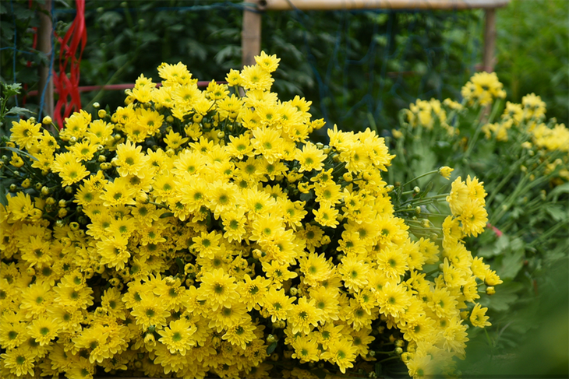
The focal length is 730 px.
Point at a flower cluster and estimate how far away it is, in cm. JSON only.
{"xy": [482, 89], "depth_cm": 179.4}
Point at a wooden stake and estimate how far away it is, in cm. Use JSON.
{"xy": [489, 40], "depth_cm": 218.6}
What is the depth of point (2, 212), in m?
1.196
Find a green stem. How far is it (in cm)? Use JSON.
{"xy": [475, 135], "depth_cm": 173.9}
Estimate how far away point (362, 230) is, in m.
1.223
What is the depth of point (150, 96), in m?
1.248
